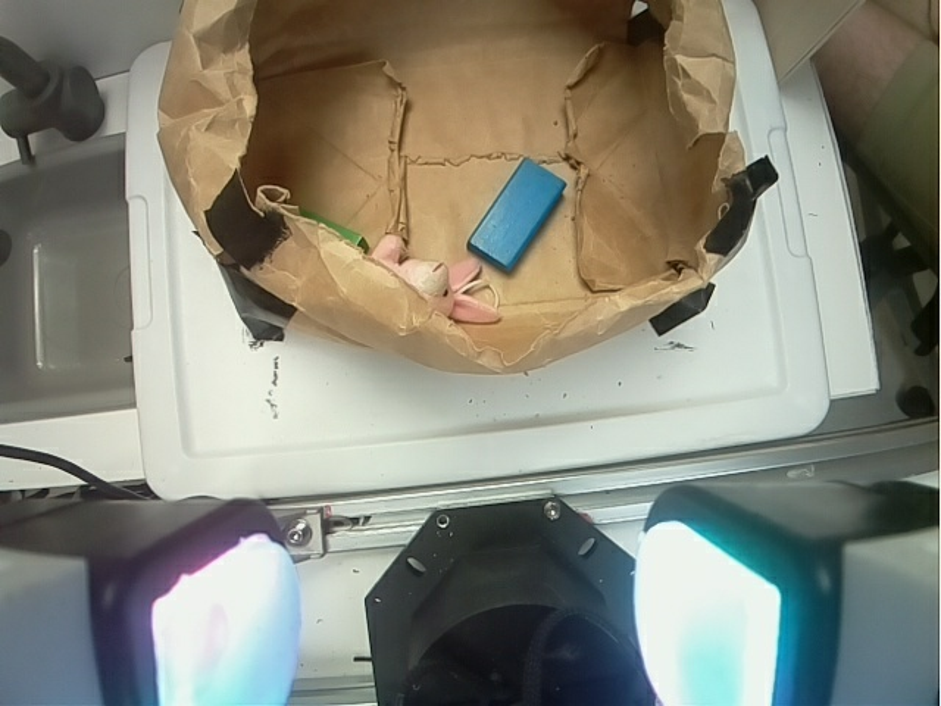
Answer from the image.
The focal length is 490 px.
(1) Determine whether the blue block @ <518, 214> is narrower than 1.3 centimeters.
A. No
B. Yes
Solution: A
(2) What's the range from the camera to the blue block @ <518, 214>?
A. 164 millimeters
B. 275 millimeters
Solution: B
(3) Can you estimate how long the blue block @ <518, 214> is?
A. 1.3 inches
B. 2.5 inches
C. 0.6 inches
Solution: B
